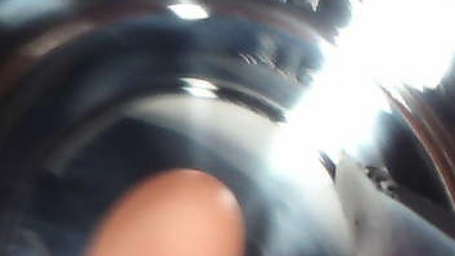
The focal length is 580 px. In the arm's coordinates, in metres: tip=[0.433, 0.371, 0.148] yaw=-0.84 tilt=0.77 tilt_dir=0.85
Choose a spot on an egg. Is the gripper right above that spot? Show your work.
Egg: at (165, 252)
Going straight down, the gripper lands at: (158, 200)
Offset right in the picture ≈ 0.002 m
Offset up in the picture ≈ -0.015 m
Picture right, in the arm's axes = (cos(yaw), sin(yaw)) = (cos(-0.84), sin(-0.84)) = (0.667, -0.745)
Picture up, in the arm's axes = (-sin(yaw), cos(yaw)) = (0.745, 0.667)
Move = offset right × picture right + offset up × picture up = 0.002 × (0.667, -0.745) + (-0.015) × (0.745, 0.667) = (-0.010, -0.011) m
New position = tip + move = (0.433, 0.371) + (-0.010, -0.011) = (0.423, 0.360) m
Distance to move = √((-0.010)² + (-0.011)²) = 0.015 m
Lined up (within 0.02 m)? 0.015 < 0.02, so yes
